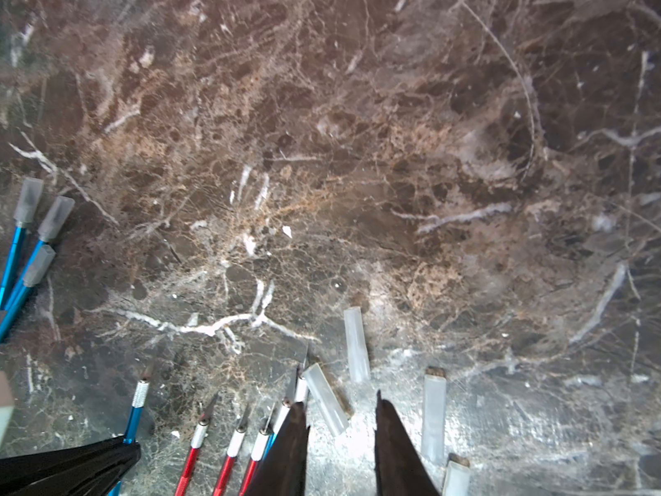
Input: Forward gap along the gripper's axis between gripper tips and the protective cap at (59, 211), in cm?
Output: 17.4 centimeters
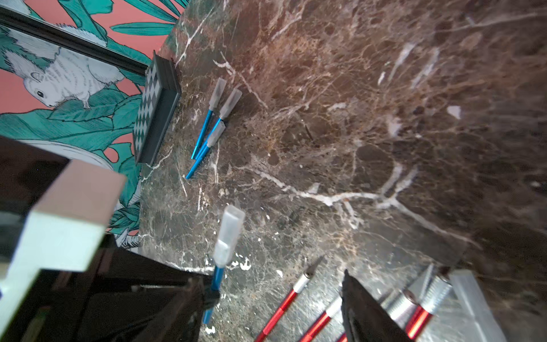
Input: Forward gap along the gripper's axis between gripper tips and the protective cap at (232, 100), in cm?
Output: 21.3 centimeters
